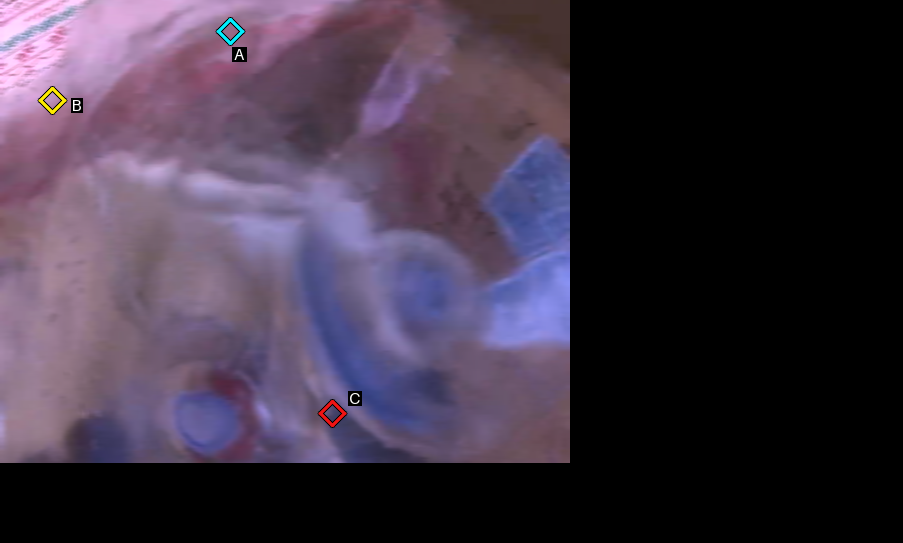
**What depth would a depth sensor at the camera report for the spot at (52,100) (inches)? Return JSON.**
{"result_in": 6.7}

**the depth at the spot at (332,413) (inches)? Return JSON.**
{"result_in": 4.6}

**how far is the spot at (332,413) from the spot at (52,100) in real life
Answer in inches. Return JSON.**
{"result_in": 8.0}

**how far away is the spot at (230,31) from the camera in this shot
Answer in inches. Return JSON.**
{"result_in": 6.7}

